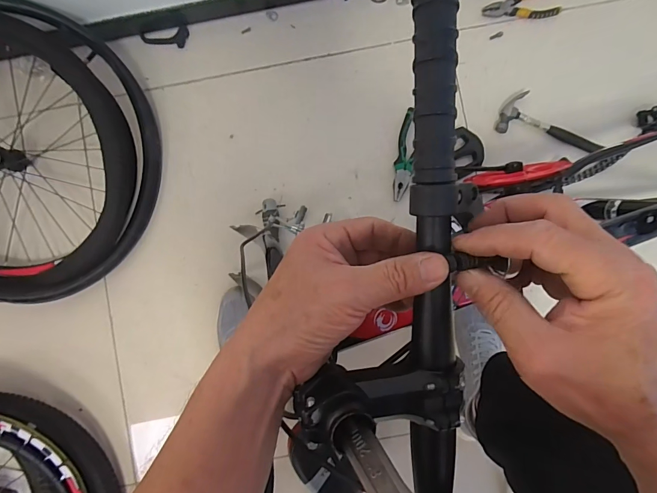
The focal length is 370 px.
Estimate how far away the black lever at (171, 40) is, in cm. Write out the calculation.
Edges: (141, 40), (189, 32)
Actual size: about 10.2 cm
Apparent size = sqrt((189 - 141)^2 + (40 - 32)^2) = 49 px
Distance = focal length * actual size / apparent size = 370 * 10.2 / 49 = 77.0 cm
